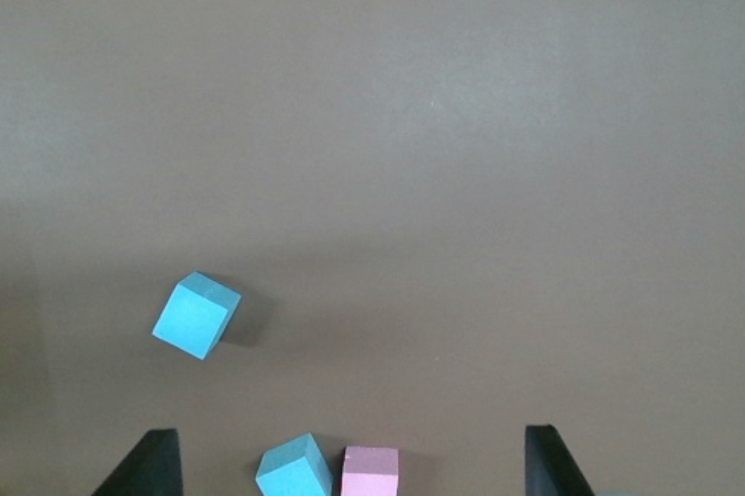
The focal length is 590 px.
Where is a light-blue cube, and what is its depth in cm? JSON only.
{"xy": [199, 310], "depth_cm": 59.2}
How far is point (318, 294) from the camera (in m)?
0.652
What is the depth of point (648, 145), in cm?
63.6
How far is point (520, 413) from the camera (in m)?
0.671
